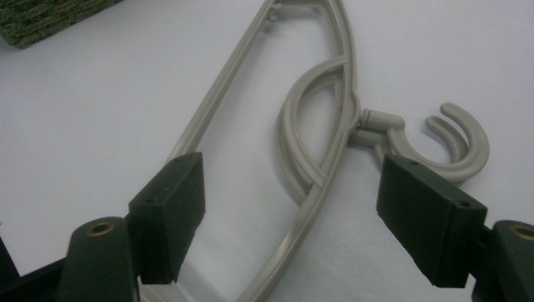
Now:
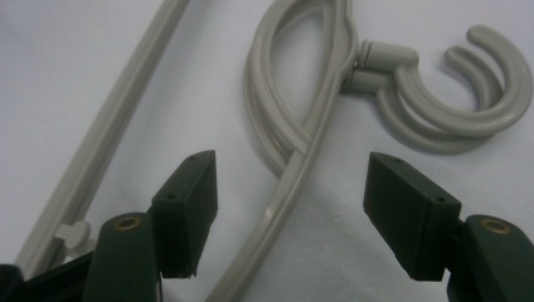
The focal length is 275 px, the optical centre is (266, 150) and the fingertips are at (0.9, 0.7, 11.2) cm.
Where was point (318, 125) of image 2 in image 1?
[331, 166]
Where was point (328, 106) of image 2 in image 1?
[338, 153]
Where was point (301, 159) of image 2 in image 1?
[318, 190]
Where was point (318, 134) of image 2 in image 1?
[331, 172]
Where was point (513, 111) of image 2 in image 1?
[476, 164]
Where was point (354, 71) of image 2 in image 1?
[357, 129]
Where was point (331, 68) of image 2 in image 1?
[341, 126]
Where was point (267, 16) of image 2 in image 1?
[295, 87]
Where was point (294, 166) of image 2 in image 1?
[312, 196]
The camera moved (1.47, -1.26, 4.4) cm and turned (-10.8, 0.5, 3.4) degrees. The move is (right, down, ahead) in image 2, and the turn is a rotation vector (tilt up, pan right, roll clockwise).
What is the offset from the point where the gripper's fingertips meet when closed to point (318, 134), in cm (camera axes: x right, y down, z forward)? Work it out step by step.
In image 1: (331, 172)
Lens distortion: small, but the shift is too small to rely on once the turn is undone
Depth by eye ~ 12.9 cm
Right of the camera = (x - centre x) * depth / focal length = (318 - 266) * 12.9 / 275 = 2.4 cm
Down from the camera = (y - centre y) * depth / focal length = (134 - 150) * 12.9 / 275 = -0.8 cm
From the fingertips = (right, down, depth) - fingertips = (2.4, -0.8, 12.9) - (0.9, 0.7, 11.2) = (1.5, -1.5, 1.7) cm
Would the fingertips close on that exact spot? no
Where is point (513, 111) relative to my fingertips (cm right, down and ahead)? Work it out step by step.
In image 1: (476, 164)
Lens distortion: small
Without the rotation = (476, 164) rotated by (10.8, -0.5, -3.4) degrees = (474, 99)
Shift in x = 474 - 513 = -39 px
Pixels from centre = 474 - 266 = 208 px
Depth = (focal length * move right - pixels from centre * move ahead) / shift = (275 * 1.47 - 208 * 4.4) / (-39) = (404.25 - 915.2) / (-39) = -510.95 / (-39) = 13.1 cm
Right of the camera = (x - centre x) * depth / focal length = (513 - 266) * 13.1 / 275 = 11.8 cm
Down from the camera = (y - centre y) * depth / focal length = (111 - 150) * 13.1 / 275 = -1.9 cm
From the fingertips = (right, down, depth) - fingertips = (11.8, -1.9, 13.1) - (0.9, 0.7, 11.2) = (10.9, -2.6, 1.9) cm
Would the fingertips close on that exact spot? no
